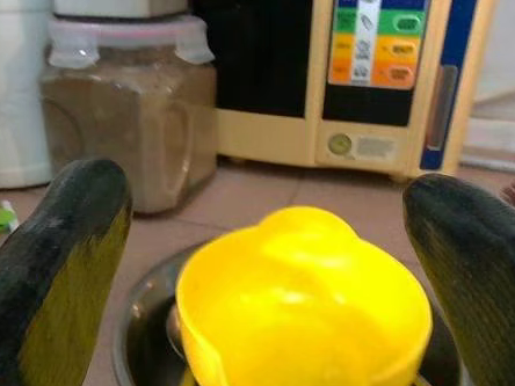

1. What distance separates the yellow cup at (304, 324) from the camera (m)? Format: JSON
{"result_m": 0.245}
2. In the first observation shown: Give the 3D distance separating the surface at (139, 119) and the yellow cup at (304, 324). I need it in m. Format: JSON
{"result_m": 0.175}
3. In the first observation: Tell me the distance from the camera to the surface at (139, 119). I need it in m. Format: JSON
{"result_m": 0.318}
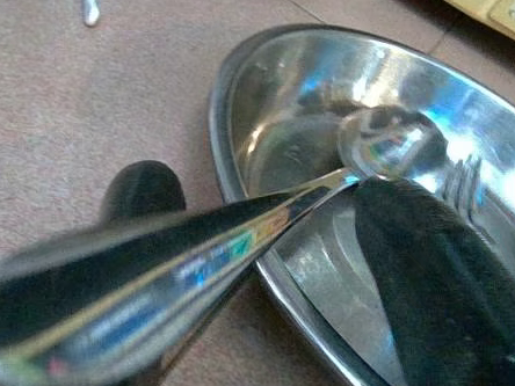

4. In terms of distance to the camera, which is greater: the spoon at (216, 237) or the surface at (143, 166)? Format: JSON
{"result": "surface at (143, 166)"}
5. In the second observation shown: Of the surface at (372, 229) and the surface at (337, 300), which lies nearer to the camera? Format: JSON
{"result": "surface at (372, 229)"}
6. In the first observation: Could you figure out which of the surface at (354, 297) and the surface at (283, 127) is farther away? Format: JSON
{"result": "surface at (283, 127)"}
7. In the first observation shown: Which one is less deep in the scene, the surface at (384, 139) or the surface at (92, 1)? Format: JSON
{"result": "surface at (92, 1)"}
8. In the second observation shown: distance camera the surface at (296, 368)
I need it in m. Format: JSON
{"result_m": 0.114}
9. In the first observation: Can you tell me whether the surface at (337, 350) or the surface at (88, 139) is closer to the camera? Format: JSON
{"result": "surface at (337, 350)"}
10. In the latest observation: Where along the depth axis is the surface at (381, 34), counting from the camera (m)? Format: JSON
{"result_m": 0.274}
